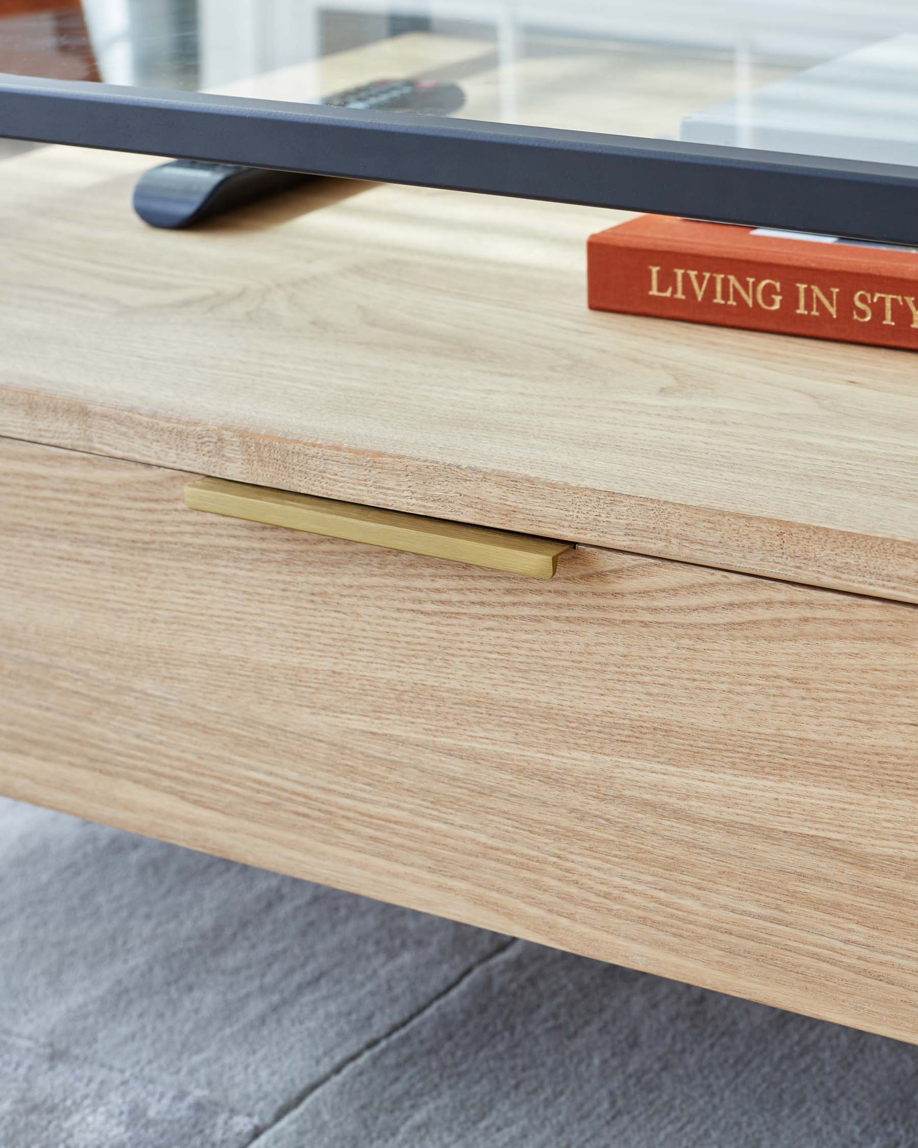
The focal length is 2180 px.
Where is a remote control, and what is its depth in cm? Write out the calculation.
Location: (249, 185)
Opposite edges: (139, 215), (456, 84)
Size in pixels = sqrt((456 - 139)**2 + (215 - 84)**2) = 343 px
Physical size ~ 15.6 cm
Depth = focal length * physical size / size in pixels = 2180 * 15.6 / 343 = 99.1 cm
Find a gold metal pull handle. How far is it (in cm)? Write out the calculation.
Location: (378, 527)
Opposite edges: (185, 489), (557, 562)
Size in pixels = sqrt((557 - 185)**2 + (562 - 489)**2) = 379 px
Physical size ~ 13.5 cm
Depth = focal length * physical size / size in pixels = 2180 * 13.5 / 379 = 77.7 cm
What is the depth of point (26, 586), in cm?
87.8
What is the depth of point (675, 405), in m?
0.797
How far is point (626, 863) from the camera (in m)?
0.789
